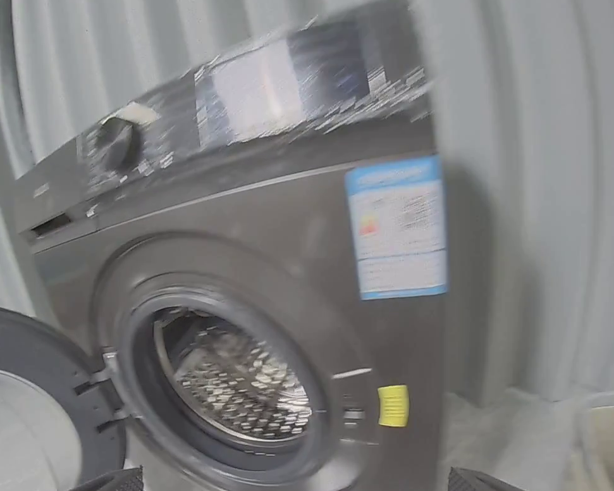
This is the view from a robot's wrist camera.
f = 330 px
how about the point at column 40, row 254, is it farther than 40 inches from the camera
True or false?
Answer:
False.
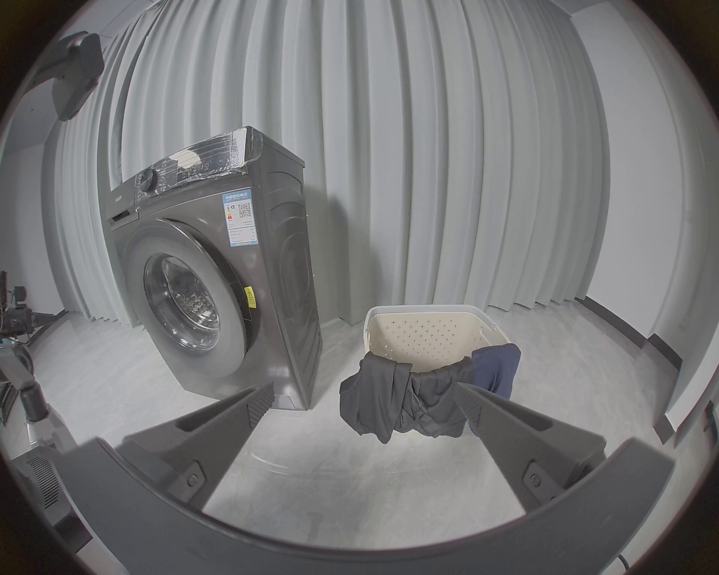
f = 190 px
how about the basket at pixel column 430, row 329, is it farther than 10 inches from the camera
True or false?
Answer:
True.
